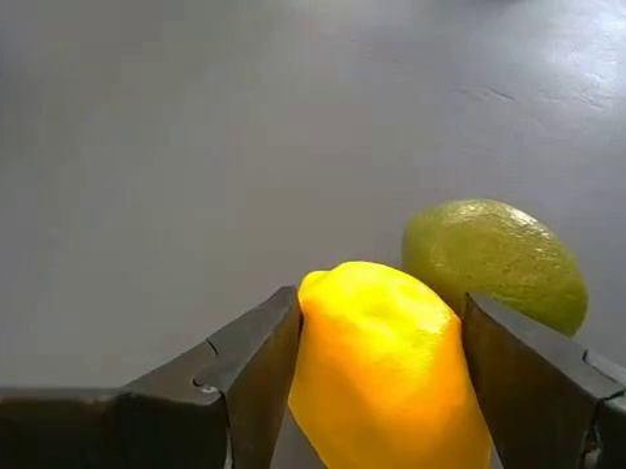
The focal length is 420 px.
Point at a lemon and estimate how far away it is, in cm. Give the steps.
Position in the image: (479, 248)
Endpoints: (403, 239), (582, 279)
Span in pixels = √((582 − 403)² + (279 − 239)²) = 183 px
True span ≈ 5.1 cm
Distance = focal length × true span ÷ span in pixels = 420 × 5.1 ÷ 183 = 11.7 cm
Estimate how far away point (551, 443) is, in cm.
6.5
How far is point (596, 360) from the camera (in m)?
0.068
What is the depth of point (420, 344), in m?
0.094
